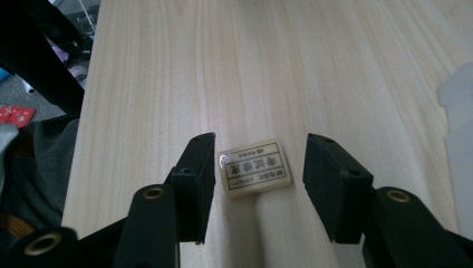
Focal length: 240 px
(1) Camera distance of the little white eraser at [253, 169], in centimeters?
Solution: 11.6
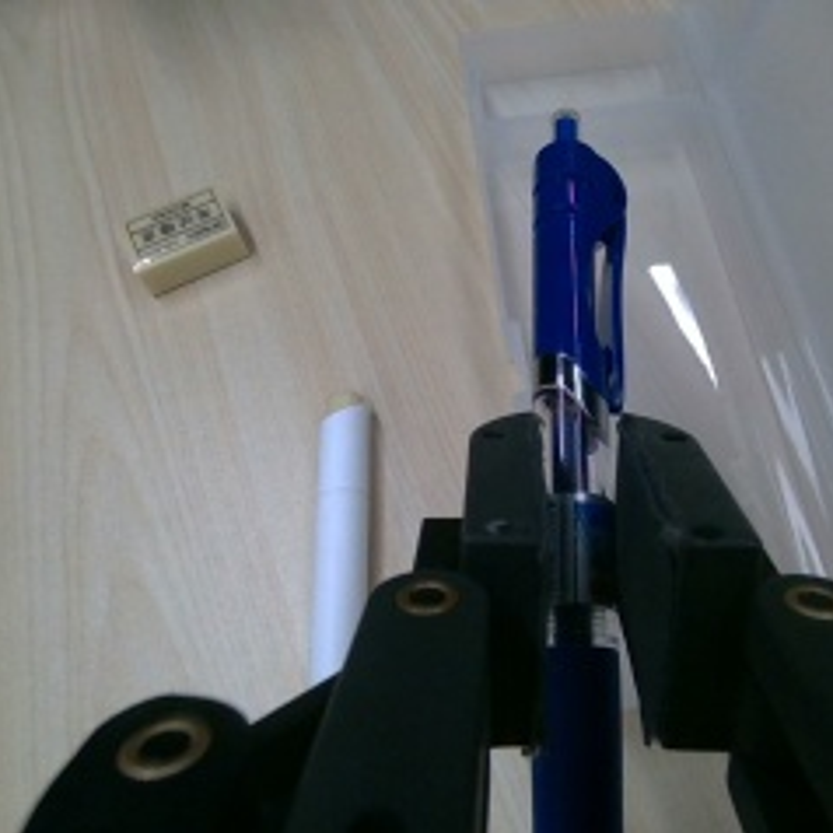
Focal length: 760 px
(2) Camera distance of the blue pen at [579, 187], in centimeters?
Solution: 11.7
